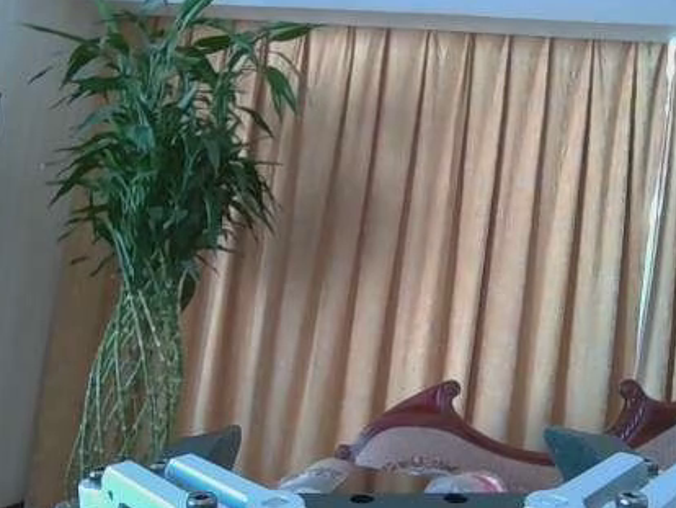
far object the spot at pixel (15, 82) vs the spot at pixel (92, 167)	the spot at pixel (15, 82)
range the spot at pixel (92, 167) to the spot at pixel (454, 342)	1.5 metres
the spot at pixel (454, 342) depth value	2.6 metres
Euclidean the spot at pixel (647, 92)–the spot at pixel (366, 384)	1.6 metres
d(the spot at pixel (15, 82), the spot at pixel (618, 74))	2.4 metres
